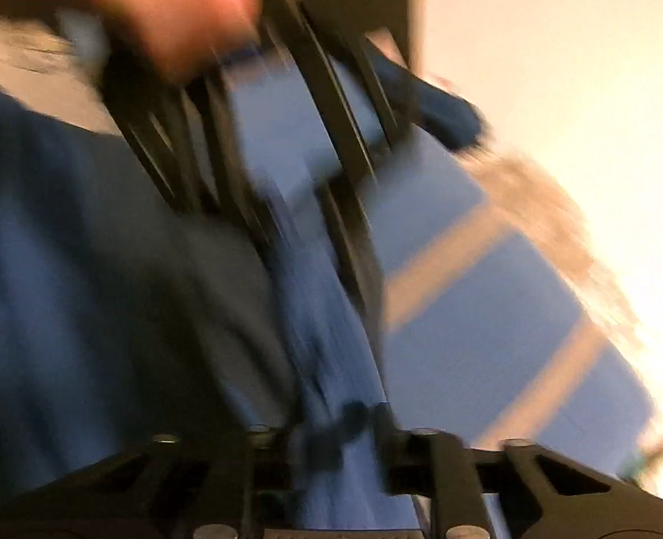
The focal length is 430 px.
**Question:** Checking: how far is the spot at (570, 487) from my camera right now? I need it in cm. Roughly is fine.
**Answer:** 6

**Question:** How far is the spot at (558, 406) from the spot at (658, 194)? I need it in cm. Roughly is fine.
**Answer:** 59

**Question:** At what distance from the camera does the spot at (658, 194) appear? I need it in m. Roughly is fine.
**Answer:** 0.71

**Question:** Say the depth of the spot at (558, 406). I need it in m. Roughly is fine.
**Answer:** 0.46

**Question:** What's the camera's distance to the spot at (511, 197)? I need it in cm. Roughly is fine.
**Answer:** 63

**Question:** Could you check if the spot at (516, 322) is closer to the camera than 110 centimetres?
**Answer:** Yes.

